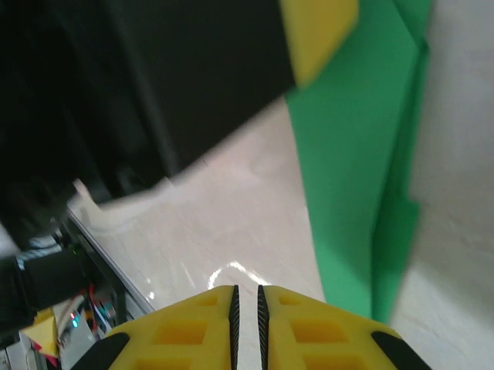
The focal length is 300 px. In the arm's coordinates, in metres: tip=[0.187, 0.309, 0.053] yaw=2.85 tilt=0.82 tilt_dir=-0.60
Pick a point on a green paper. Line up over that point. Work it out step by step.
Green paper: at (345, 116)
Going straight down, the gripper lands at: (327, 252)
Offset right in the picture ≈ 0.005 m
Offset up in the picture ≈ 0.054 m
Picture right, in the arm's axes = (cos(yaw), sin(yaw)) = (cos(2.85), sin(2.85)) = (-0.958, 0.287)
Picture up, in the arm's axes = (-sin(yaw), cos(yaw)) = (-0.287, -0.958)
Move = offset right × picture right + offset up × picture up = 0.005 × (-0.958, 0.287) + 0.054 × (-0.287, -0.958) = (-0.020, -0.050) m
Goal = tip + move = (0.187, 0.309) + (-0.020, -0.050) = (0.167, 0.259) m
Distance to move = √((-0.020)² + (-0.050)²) = 0.054 m
Lined up already (within 0.02 m)? 0.054 ≥ 0.02, so no
